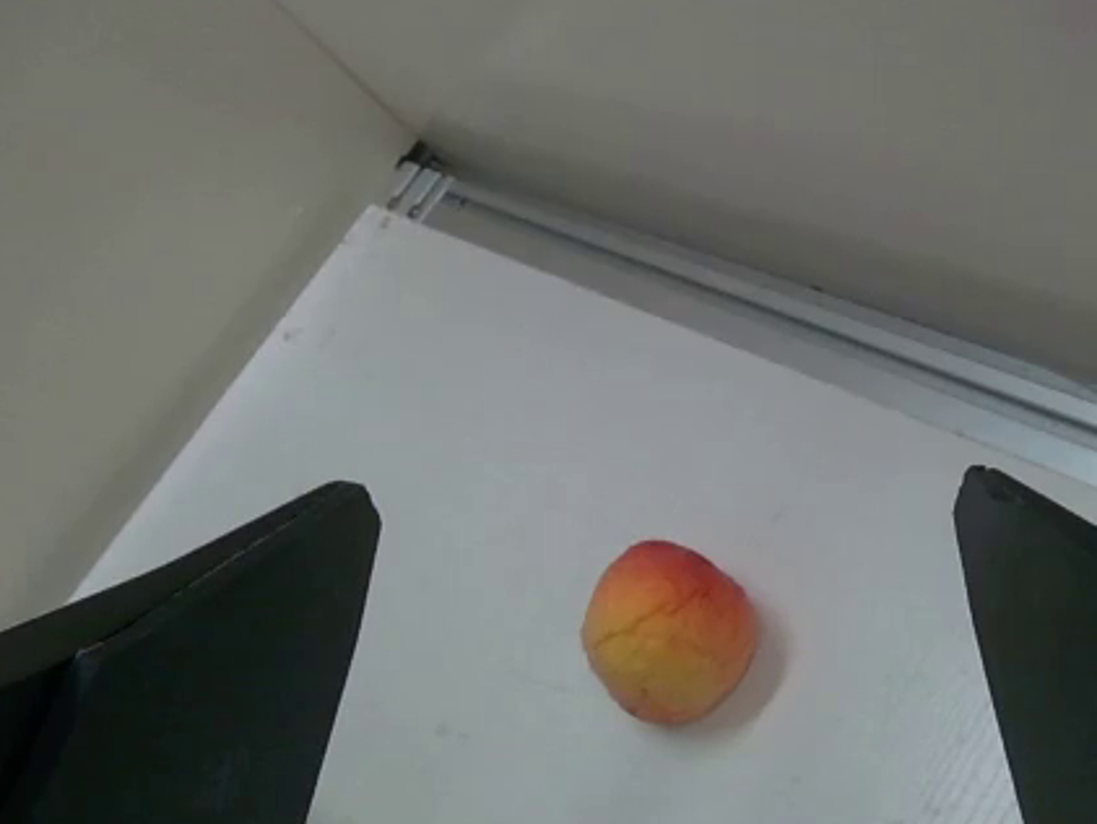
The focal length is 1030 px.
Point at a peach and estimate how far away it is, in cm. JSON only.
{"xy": [671, 630], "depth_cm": 37.1}
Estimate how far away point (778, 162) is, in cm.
45.7
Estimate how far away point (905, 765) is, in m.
0.36
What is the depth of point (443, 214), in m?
0.71
